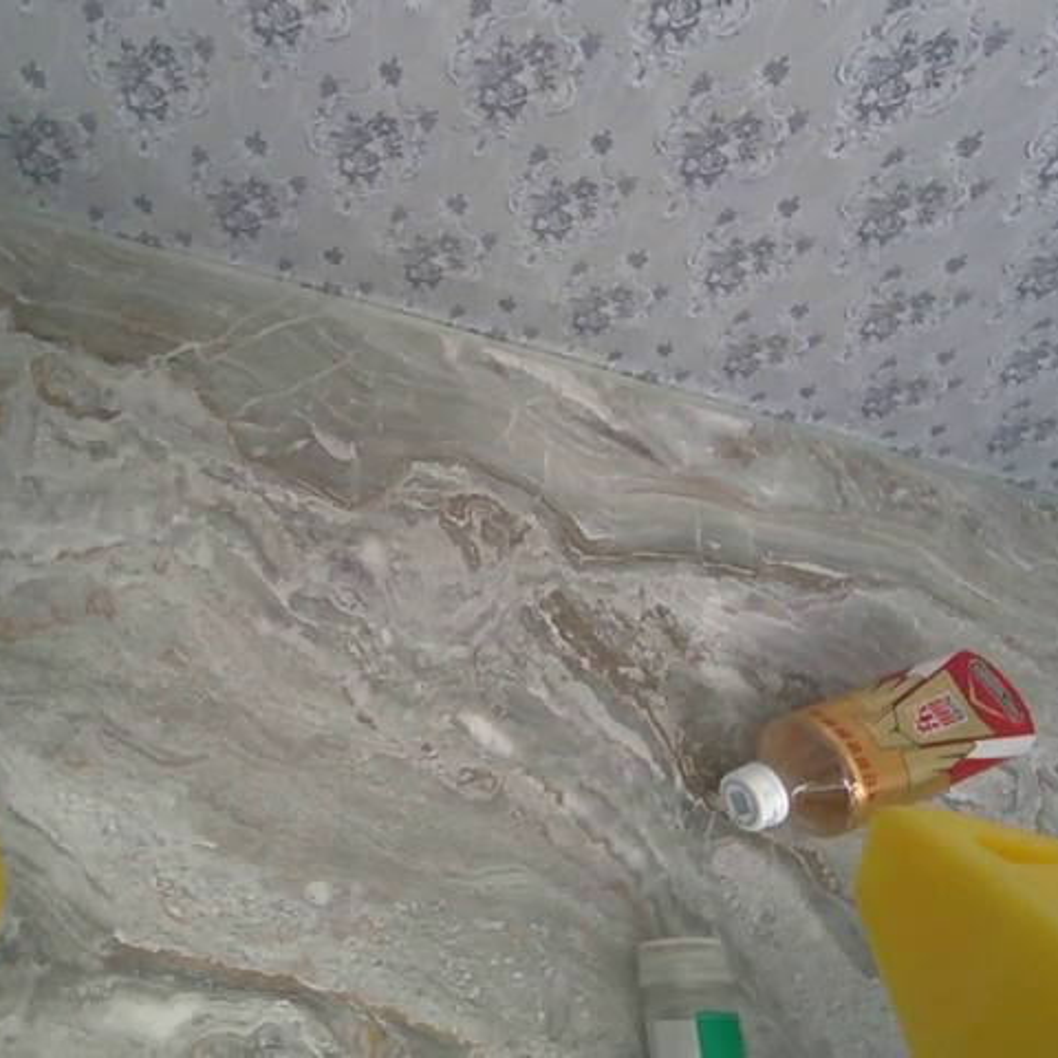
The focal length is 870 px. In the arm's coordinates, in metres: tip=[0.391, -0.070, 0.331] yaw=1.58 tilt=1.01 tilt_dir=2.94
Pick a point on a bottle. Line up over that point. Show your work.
Bottle: pixel (904, 737)
Spot straight below the gripper: (190, 983)
Error right in the image ≈ 0.337 m
Error up in the image ≈ 0.115 m
Image right, in the arm's axes = (cos(yaw), sin(yaw)) = (cos(1.58), sin(1.58)) = (-0.009, 1.000)
Image up, in the arm's axes = (-sin(yaw), cos(yaw)) = (-1.000, -0.009)
Move = error right · image right + error up · image up = 0.337 · (-0.009, 1.000) + 0.115 · (-1.000, -0.009) = (-0.118, 0.336) m
Target = tip + move = (0.391, -0.070) + (-0.118, 0.336) = (0.273, 0.266) m
Distance to move = √((-0.118)² + 0.336²) = 0.356 m
Lined up before the move (within 0.02 m)? 0.356 ≥ 0.02, so no
